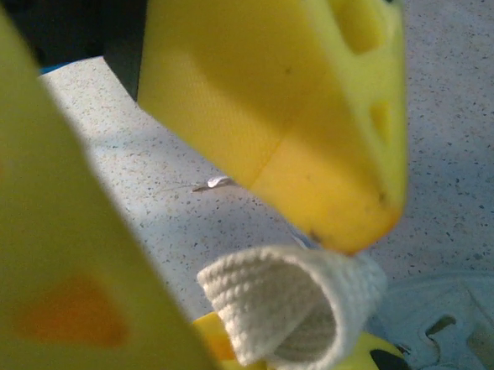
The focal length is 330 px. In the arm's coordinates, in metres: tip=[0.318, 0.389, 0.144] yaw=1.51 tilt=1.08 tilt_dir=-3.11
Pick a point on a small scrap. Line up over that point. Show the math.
Small scrap: at (212, 184)
Where the gripper would land: (266, 314)
Error right in the image: about -0.068 m
Error up in the image: about 0.147 m
Image right, in the arm's axes = (cos(yaw), sin(yaw)) = (cos(1.51), sin(1.51)) = (0.061, 0.998)
Image up, in the arm's axes = (-sin(yaw), cos(yaw)) = (-0.998, 0.061)
Move = error right * image right + error up * image up = -0.068 * (0.061, 0.998) + 0.147 * (-0.998, 0.061) = (-0.151, -0.059) m
New position = tip + move = (0.318, 0.389) + (-0.151, -0.059) = (0.167, 0.330) m
Distance to move = sqrt((-0.151)^2 + (-0.059)^2) = 0.162 m
Already lined up (within 0.02 m)? 0.162 >= 0.02, so no
